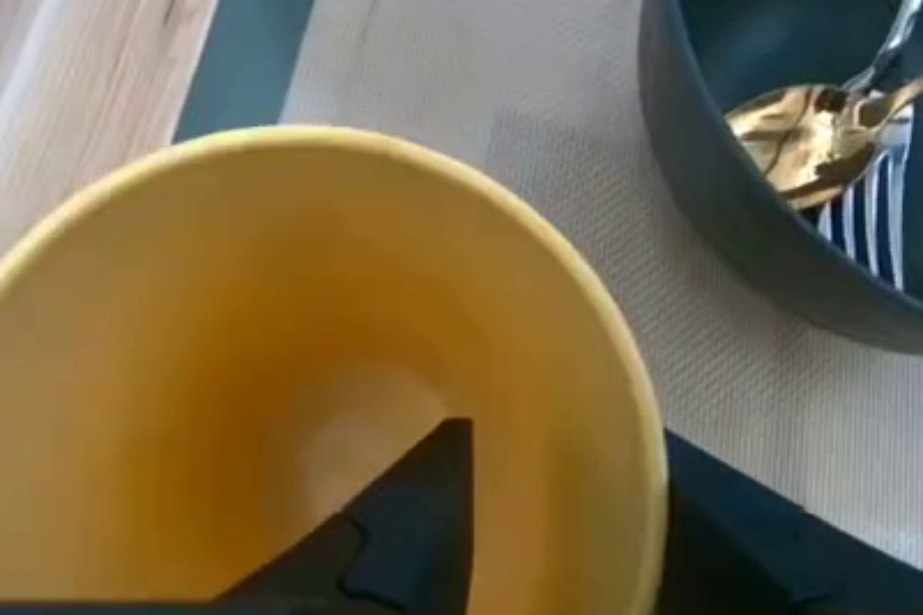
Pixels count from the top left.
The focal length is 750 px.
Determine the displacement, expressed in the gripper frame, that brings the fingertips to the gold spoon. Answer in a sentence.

It's 79 mm to the right, 35 mm up and 117 mm forward.

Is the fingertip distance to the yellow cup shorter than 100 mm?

Yes.

